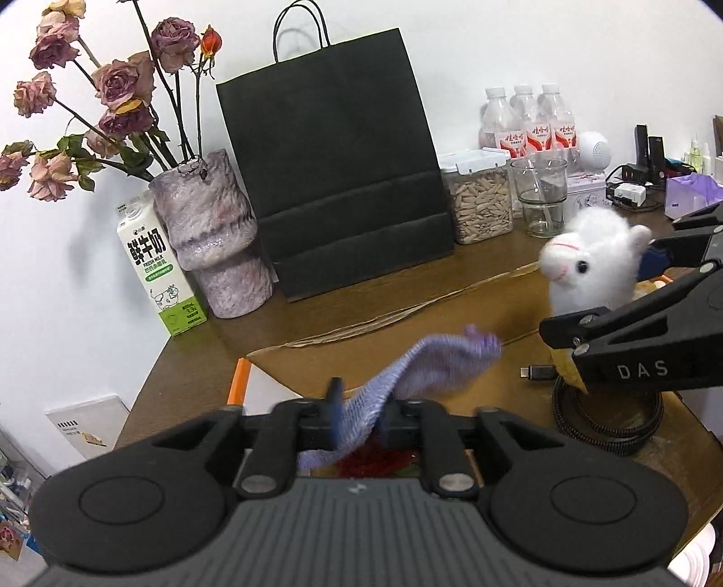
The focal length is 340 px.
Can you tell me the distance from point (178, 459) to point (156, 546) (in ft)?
0.090

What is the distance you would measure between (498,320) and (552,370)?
66mm

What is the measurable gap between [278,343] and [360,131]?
290mm

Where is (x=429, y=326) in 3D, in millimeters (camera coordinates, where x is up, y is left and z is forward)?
(-19, -56, 267)

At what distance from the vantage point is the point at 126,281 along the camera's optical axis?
56.4 cm

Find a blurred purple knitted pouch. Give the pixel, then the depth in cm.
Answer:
(434, 366), 16.7 cm

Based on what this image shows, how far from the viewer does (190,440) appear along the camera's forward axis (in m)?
0.080

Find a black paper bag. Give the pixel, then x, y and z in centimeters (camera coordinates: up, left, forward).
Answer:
(339,172), at (17.0, 2.6, 42.0)

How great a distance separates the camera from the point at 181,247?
432 millimetres

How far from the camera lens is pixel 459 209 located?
1.517ft

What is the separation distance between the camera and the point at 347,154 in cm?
40.9

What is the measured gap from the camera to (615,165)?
0.544 meters

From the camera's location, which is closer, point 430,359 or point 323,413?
point 323,413

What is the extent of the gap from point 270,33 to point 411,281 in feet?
1.488

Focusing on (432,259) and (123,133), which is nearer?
(123,133)

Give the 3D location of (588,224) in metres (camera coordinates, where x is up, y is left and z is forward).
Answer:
(0.041, -0.120, 0.145)

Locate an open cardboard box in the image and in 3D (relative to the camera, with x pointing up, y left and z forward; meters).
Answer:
[452,316], at (-0.012, -0.075, 0.266)

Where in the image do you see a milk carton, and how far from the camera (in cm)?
(158, 271), 46.4 cm

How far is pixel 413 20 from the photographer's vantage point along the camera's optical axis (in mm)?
404

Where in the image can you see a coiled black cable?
(606,429)

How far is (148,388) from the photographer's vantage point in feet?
1.294

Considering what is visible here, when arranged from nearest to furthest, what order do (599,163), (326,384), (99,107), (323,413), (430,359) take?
(323,413) < (430,359) < (326,384) < (99,107) < (599,163)
